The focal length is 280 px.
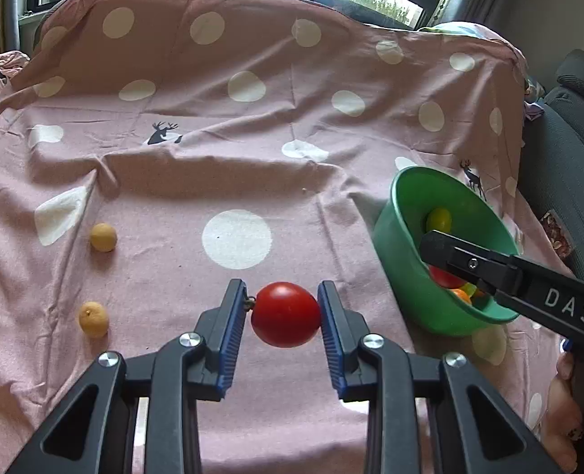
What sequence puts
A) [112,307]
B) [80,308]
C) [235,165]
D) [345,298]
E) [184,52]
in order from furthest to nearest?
[184,52] > [235,165] > [345,298] > [112,307] > [80,308]

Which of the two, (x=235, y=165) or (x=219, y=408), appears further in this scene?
(x=235, y=165)

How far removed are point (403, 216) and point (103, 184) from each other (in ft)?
1.149

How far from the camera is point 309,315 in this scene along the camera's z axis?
0.356ft

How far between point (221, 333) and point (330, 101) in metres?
0.492

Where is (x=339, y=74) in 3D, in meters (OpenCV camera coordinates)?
(0.100, -0.328, 0.487)

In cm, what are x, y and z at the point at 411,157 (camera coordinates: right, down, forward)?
(22.9, -14.8, 47.6)

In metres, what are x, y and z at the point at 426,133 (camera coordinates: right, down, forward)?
(0.289, -0.216, 0.511)

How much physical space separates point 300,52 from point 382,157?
26.6cm

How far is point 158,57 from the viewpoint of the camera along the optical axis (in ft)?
1.288

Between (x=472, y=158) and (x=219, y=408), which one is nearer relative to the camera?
(x=219, y=408)

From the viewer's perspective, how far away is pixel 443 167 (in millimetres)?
497

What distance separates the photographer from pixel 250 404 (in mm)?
174

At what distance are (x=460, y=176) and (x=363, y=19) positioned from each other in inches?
42.87

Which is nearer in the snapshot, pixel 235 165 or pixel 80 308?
pixel 80 308

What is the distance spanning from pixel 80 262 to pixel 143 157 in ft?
0.424

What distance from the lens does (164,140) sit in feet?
1.065

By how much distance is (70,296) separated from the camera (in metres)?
0.164

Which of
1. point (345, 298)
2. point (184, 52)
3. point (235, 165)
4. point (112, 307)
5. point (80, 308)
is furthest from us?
point (184, 52)

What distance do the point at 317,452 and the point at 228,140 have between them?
347 millimetres

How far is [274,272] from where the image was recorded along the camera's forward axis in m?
0.251

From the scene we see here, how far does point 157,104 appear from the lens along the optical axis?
0.365m

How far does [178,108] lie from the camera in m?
0.366
